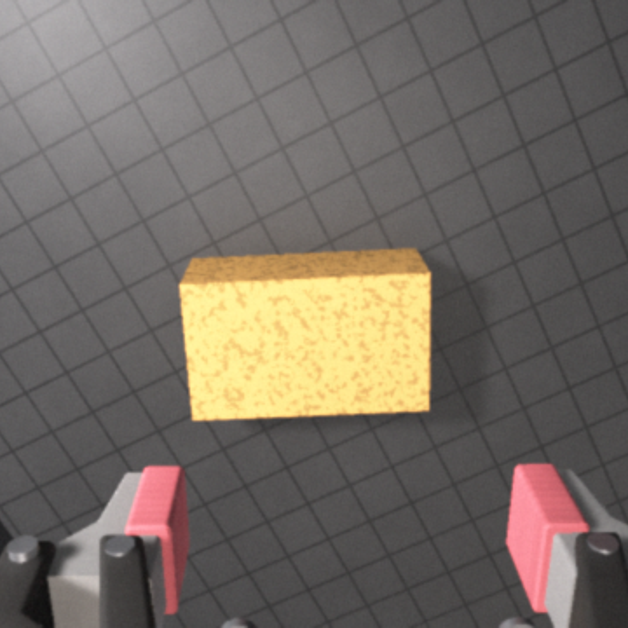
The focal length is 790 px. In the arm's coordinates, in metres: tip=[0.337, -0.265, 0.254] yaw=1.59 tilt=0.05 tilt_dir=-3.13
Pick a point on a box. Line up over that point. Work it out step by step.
Box: pixel (307, 334)
Going straight down, the gripper lands at: (310, 197)
Error right in the picture: about -0.003 m
Error up in the picture: about -0.063 m
Picture right, in the arm's axes = (cos(yaw), sin(yaw)) = (cos(1.59), sin(1.59)) = (-0.019, 1.000)
Picture up, in the arm's axes = (-sin(yaw), cos(yaw)) = (-1.000, -0.019)
Move = error right * picture right + error up * picture up = -0.003 * (-0.019, 1.000) + (-0.063) * (-1.000, -0.019) = (0.063, -0.002) m
New position = tip + move = (0.337, -0.265) + (0.063, -0.002) = (0.400, -0.267) m
Distance to move = sqrt(0.063^2 + (-0.002)^2) = 0.063 m
Already lined up (within 0.02 m)? 0.063 >= 0.02, so no
